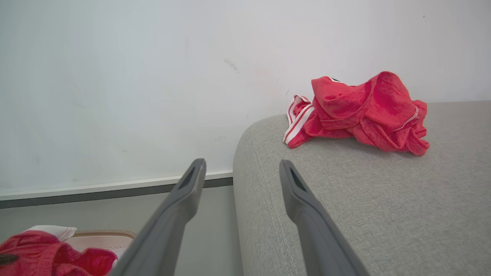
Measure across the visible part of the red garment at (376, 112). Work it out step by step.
Real span ~ 23.2 cm
Edges: (288, 107), (425, 115)
Span in pixels = sqrt((425 - 288)**2 + (115 - 107)**2) = 137 px
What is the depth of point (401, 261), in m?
0.156
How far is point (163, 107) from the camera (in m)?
0.521
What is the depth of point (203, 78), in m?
0.494
